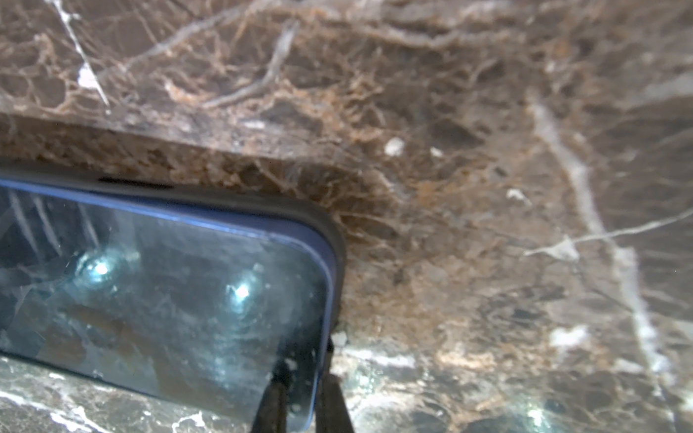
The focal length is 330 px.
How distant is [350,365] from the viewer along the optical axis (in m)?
0.108

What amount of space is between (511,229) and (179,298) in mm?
85

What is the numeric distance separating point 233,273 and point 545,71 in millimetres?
78

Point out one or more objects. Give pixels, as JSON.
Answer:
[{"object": "dark grey phone case", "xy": [134, 185]}]

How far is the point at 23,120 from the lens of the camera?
0.246ft

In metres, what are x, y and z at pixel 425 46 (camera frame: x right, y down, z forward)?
(0.015, -0.031, 0.066)

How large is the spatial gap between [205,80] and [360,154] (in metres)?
0.038

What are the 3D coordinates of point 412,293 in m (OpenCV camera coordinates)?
(0.017, 0.019, 0.093)

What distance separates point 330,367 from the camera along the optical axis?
10.8 centimetres

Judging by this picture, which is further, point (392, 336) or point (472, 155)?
point (392, 336)

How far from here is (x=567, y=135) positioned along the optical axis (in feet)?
0.240

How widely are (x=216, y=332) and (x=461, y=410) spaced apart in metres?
0.081

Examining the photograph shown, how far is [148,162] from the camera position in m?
0.079

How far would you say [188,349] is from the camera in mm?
95

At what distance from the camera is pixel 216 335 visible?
0.300ft

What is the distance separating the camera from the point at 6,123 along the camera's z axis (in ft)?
0.248

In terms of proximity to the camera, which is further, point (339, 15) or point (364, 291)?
point (364, 291)
